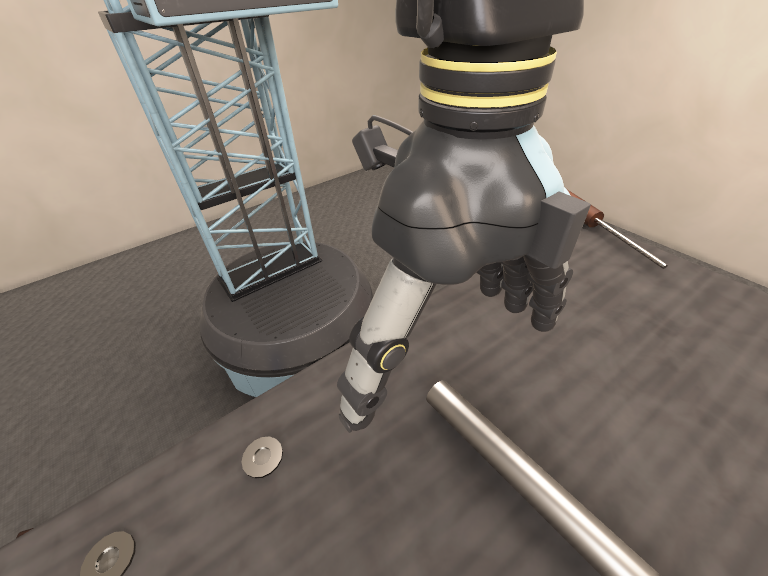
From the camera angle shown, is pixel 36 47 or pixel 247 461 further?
pixel 36 47

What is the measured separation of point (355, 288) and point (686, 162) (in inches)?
63.36

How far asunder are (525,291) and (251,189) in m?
0.93

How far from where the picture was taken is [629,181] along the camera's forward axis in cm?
180.5

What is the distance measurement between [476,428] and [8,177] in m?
2.20

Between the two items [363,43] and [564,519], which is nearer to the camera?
[564,519]

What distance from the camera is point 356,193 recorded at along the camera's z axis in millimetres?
2360

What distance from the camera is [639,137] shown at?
169.0 cm

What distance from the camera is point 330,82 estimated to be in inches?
85.55

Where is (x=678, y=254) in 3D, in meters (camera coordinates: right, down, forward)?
(1.455, -0.165, 1.745)

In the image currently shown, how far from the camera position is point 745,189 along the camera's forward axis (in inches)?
57.92

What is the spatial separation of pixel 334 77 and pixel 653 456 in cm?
241.2

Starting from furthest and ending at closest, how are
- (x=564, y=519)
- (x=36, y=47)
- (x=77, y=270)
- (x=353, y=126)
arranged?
1. (x=353, y=126)
2. (x=77, y=270)
3. (x=36, y=47)
4. (x=564, y=519)

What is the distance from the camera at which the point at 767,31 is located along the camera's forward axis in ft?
4.10

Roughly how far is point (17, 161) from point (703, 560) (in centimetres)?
234.8

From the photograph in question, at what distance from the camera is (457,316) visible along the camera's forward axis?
46.4 centimetres

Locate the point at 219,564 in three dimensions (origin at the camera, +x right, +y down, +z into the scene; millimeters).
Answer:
(-129, 217, 278)

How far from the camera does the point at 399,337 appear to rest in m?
0.21

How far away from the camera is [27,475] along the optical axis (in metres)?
1.08

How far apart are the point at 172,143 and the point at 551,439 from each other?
986 mm

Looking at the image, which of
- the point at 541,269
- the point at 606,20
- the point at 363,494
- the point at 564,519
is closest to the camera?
the point at 541,269

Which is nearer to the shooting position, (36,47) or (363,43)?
(36,47)

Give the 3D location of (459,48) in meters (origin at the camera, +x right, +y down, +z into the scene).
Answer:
(0.030, -0.095, 0.141)
